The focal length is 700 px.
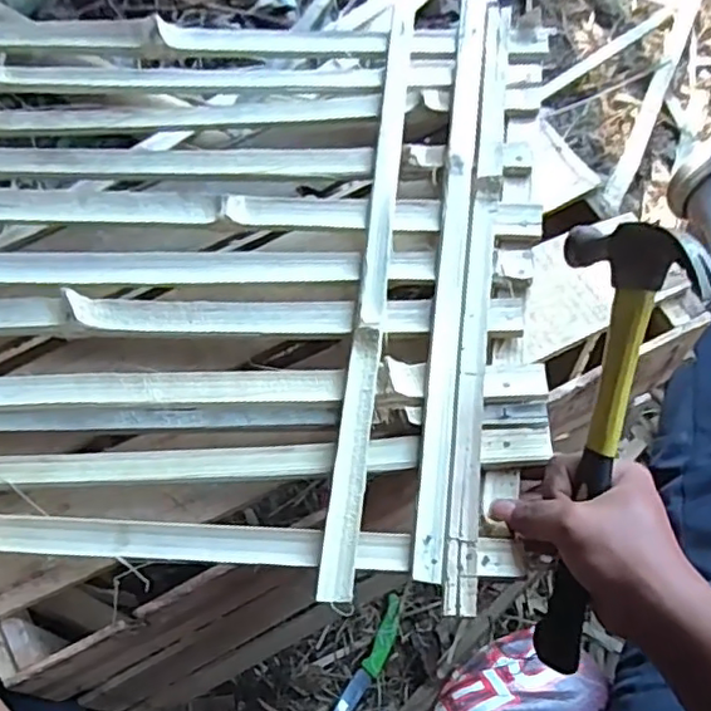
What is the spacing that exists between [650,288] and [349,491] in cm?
20.8

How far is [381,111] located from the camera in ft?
2.082

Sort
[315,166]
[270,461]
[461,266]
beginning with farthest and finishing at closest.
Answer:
[315,166], [461,266], [270,461]

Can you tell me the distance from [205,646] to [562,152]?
0.541 meters

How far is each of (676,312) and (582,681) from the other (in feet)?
1.010

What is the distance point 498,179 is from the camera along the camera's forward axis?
57.7cm

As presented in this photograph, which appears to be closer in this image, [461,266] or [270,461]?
[270,461]

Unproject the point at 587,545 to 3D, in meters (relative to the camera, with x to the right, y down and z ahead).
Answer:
(0.130, 0.109, 0.386)

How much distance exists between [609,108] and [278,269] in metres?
0.760

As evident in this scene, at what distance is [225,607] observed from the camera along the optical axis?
0.536 m

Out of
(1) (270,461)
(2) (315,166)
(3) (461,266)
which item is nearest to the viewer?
(1) (270,461)

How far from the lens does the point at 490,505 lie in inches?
17.93

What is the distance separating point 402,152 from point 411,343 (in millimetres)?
174

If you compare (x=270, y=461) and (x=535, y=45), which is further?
(x=535, y=45)

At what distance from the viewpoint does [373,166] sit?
0.607 metres

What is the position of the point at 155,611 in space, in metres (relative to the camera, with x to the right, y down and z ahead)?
(-0.145, 0.184, 0.470)

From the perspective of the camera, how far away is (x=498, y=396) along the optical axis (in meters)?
0.494

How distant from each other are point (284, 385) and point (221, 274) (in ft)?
0.426

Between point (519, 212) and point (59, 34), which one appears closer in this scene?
point (519, 212)

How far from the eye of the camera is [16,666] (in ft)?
1.473

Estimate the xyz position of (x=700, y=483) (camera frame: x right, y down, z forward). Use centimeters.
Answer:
(30.2, 11.7, 61.9)

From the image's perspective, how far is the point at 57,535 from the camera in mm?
465

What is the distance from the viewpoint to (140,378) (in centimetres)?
52.7
